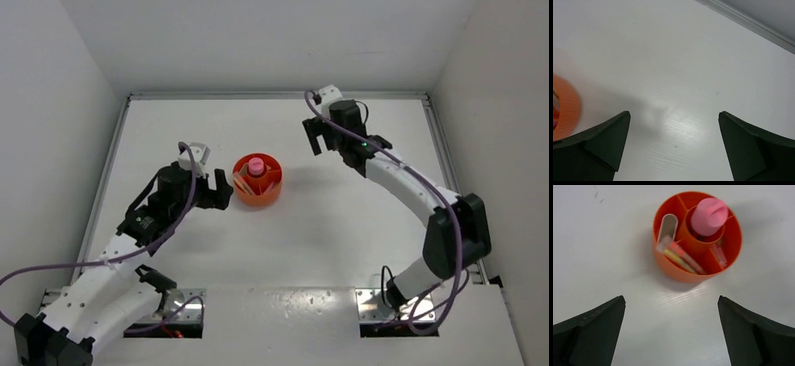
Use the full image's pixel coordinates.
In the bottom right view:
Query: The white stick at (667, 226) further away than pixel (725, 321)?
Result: Yep.
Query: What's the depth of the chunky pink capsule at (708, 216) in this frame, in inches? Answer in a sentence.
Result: In this image, the depth of the chunky pink capsule at (708, 216) is roughly 8.8 inches.
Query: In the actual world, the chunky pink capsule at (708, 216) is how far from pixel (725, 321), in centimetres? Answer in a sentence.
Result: A straight line from the chunky pink capsule at (708, 216) to pixel (725, 321) would be 15.4 centimetres long.
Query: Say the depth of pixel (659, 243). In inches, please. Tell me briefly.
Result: Along the camera's viewing axis, pixel (659, 243) is 10.2 inches out.
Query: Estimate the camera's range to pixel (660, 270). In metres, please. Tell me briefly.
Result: Along the camera's viewing axis, pixel (660, 270) is 0.349 metres out.
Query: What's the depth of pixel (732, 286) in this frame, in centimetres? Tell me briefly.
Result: The range from the camera to pixel (732, 286) is 36.5 centimetres.
